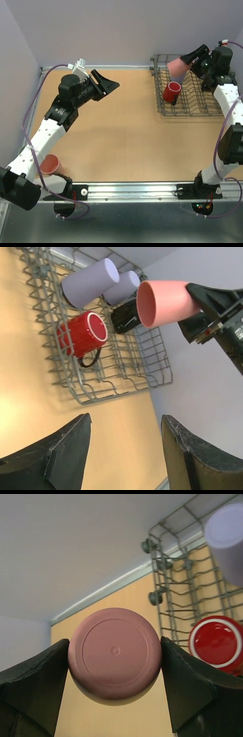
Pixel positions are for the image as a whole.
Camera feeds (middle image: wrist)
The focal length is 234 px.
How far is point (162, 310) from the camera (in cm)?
38.5
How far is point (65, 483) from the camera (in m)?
0.10
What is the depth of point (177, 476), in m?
0.10
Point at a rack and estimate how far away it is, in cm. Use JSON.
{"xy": [115, 393], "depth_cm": 62.4}
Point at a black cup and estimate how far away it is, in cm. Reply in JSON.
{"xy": [126, 315], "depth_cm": 71.7}
